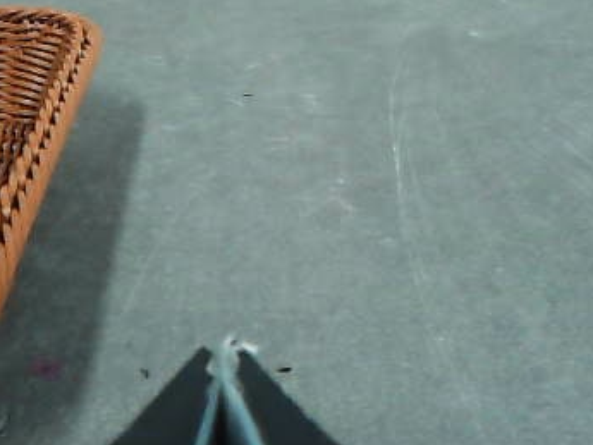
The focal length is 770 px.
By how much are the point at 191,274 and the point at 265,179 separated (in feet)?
0.295

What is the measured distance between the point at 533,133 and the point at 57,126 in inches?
11.54

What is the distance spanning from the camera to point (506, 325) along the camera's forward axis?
330mm

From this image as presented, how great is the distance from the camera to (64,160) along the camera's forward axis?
1.312ft

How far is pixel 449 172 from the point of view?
431 mm

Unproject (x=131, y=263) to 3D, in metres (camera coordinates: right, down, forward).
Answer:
(-0.073, 0.018, 0.337)

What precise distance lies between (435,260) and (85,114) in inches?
8.67

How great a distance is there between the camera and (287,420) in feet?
0.334

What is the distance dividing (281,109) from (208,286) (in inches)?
7.01

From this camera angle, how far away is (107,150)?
41.4cm

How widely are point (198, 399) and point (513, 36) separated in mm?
569

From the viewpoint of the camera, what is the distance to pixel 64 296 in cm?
31.3

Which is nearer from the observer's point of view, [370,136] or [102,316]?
[102,316]

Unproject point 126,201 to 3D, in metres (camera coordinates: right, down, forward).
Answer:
(-0.084, -0.010, 0.376)

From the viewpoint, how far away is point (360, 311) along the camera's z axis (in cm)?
32.8

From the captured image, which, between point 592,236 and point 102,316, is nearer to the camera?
point 102,316

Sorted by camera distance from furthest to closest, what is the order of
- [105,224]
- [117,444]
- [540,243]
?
[540,243], [105,224], [117,444]

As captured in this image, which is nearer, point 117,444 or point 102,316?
point 117,444

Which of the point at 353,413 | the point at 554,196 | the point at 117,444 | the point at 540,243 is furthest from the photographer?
the point at 554,196

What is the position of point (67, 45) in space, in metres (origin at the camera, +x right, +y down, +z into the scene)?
(-0.114, -0.089, 0.380)

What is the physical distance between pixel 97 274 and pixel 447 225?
172mm

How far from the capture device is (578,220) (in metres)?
0.402

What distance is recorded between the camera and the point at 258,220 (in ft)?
1.229
